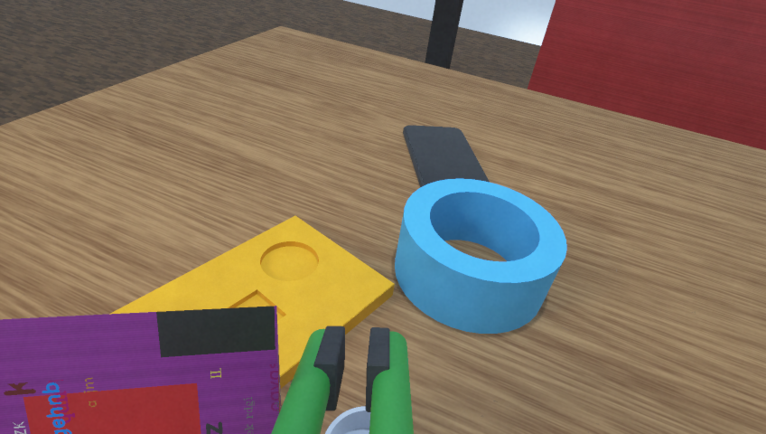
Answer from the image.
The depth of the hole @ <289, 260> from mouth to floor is 5 mm.
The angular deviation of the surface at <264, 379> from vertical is 22°.
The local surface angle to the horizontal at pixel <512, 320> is 90°.
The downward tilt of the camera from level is 37°.
